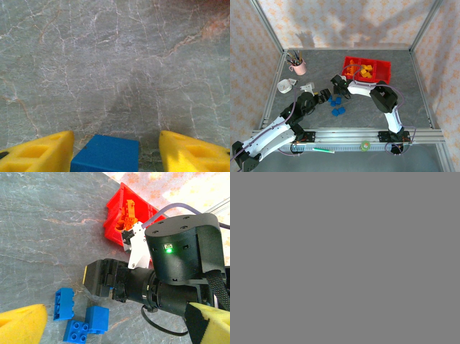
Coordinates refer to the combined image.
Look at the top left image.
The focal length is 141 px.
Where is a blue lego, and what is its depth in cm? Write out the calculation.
Pixel: (106, 155)
Endpoints: (77, 153), (138, 153)
Size in the image = 138 - 77 = 61 px
Actual size ≈ 3.3 cm
Distance = focal length × actual size / size in the image = 141 × 3.3 / 61 = 7.6 cm
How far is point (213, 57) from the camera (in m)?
0.091
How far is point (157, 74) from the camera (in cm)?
9.6
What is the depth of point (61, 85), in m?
0.108
